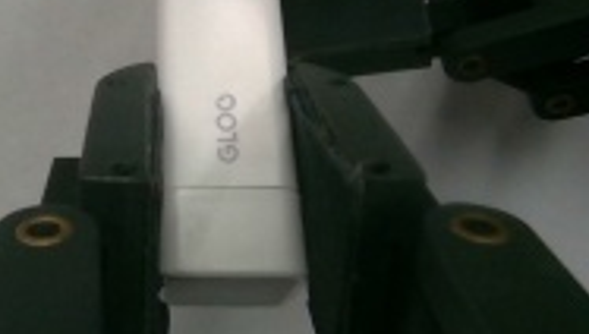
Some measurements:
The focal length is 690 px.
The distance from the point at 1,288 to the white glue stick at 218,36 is 45mm.
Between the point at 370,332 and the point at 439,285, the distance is 13mm.
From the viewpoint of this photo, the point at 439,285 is 68mm away.
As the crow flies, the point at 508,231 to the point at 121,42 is 125mm.
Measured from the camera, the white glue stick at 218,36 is 90mm away.
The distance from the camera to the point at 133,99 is 86mm.
